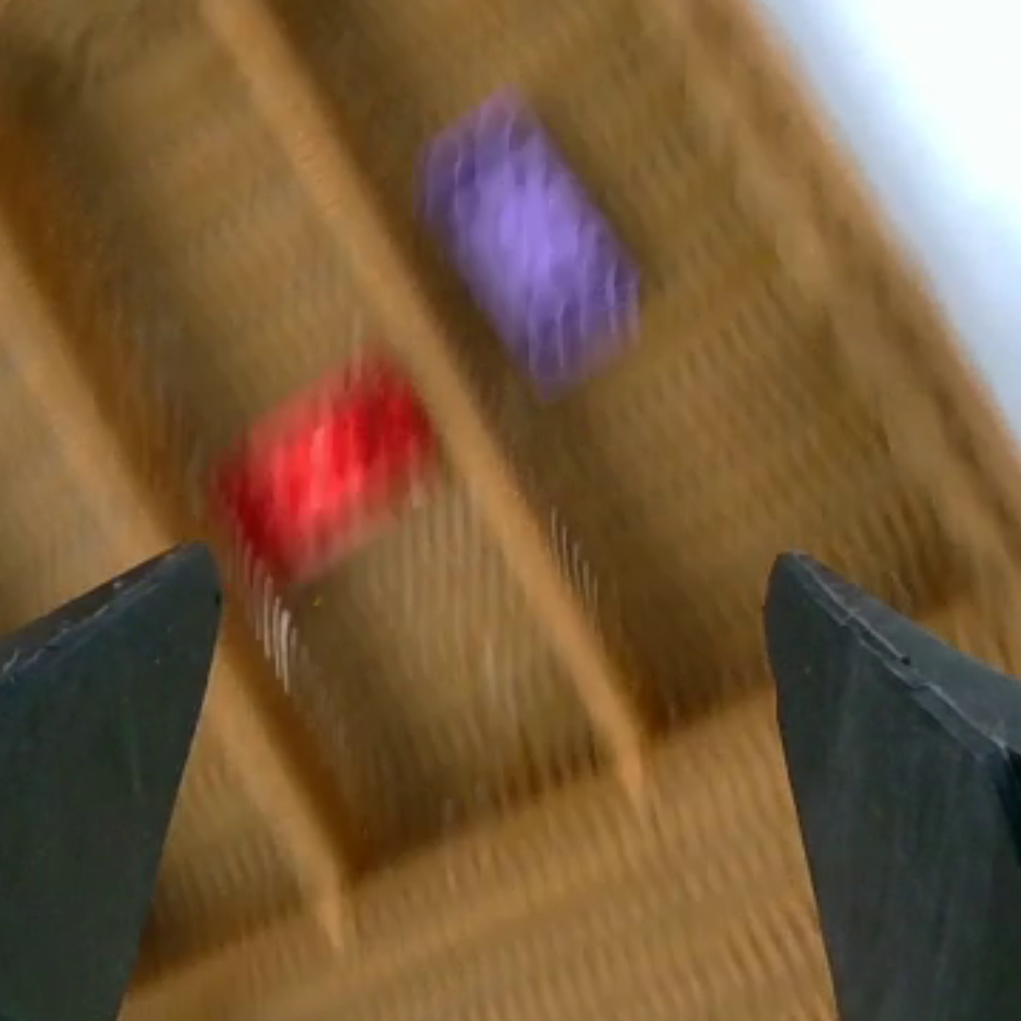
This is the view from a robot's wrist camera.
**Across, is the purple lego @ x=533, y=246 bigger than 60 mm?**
no

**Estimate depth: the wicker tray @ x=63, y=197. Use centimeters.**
33 cm

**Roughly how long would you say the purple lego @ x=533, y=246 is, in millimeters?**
73 mm

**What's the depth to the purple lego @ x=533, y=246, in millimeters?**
290 mm

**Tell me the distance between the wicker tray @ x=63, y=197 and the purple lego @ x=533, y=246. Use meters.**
0.14 m

